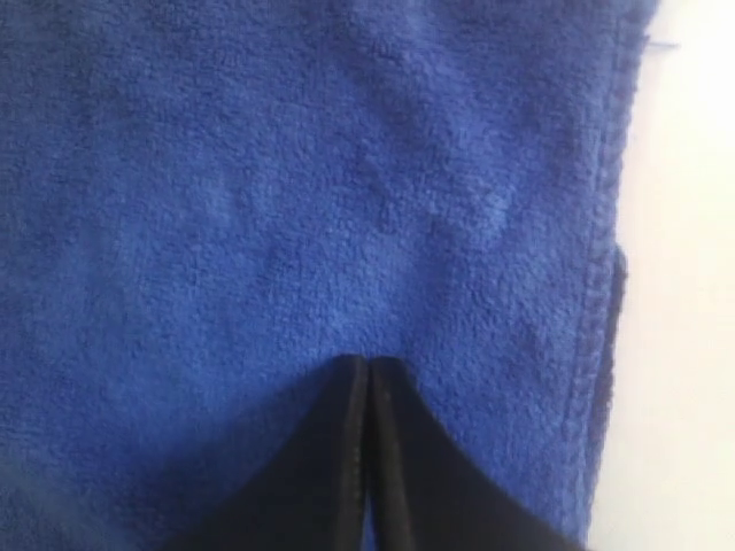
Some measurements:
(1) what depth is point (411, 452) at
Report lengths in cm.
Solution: Roughly 8.1 centimeters.
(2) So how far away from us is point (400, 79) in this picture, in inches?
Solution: Roughly 4.4 inches.
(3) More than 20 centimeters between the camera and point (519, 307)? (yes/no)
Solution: No.
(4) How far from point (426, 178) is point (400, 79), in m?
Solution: Roughly 0.020 meters.
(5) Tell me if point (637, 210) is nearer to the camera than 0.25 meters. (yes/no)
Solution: Yes.
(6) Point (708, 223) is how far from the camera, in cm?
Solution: Roughly 12.2 centimeters.
